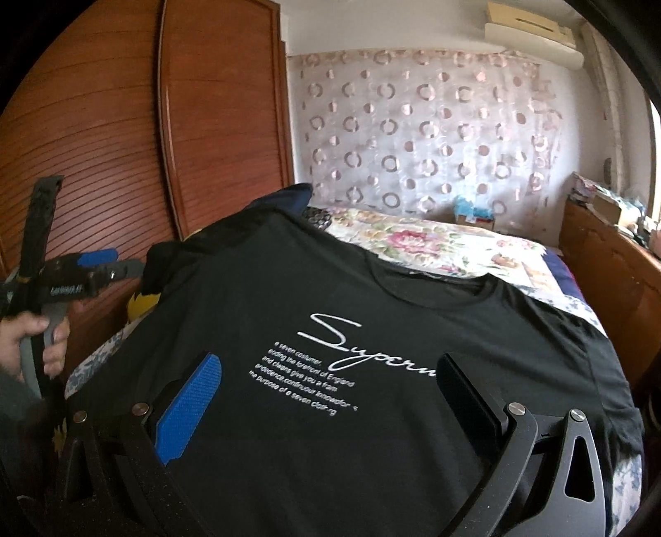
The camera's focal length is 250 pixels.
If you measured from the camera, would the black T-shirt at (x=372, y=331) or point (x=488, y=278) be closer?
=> the black T-shirt at (x=372, y=331)
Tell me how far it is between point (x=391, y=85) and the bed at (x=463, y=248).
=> 141.6 centimeters
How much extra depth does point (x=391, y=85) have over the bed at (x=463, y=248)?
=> 47.1 centimeters
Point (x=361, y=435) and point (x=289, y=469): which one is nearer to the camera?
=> point (x=289, y=469)
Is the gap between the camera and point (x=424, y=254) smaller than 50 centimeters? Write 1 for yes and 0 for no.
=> 0
